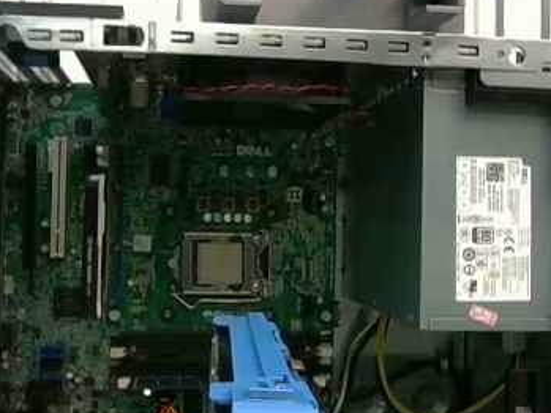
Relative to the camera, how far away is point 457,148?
343 millimetres

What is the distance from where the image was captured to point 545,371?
0.350 meters

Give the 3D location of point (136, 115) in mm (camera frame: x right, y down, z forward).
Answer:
(-102, -66, 451)

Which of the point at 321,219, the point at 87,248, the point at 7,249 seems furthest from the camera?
the point at 321,219

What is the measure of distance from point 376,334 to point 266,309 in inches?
3.51

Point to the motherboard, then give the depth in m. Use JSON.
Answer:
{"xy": [193, 237], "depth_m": 0.452}

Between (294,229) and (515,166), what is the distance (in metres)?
0.173

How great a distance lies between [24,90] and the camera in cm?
43.9

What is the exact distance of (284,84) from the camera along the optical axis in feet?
1.069

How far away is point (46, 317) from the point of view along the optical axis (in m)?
0.435

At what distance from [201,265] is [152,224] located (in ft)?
0.153

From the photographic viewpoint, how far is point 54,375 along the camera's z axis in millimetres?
434

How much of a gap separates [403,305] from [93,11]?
23.3 cm

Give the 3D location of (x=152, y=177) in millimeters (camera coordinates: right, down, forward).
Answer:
(-90, -21, 451)

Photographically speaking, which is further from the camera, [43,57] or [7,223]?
[7,223]

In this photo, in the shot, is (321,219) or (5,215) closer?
(5,215)

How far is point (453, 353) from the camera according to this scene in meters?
0.498

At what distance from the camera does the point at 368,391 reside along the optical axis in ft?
1.585
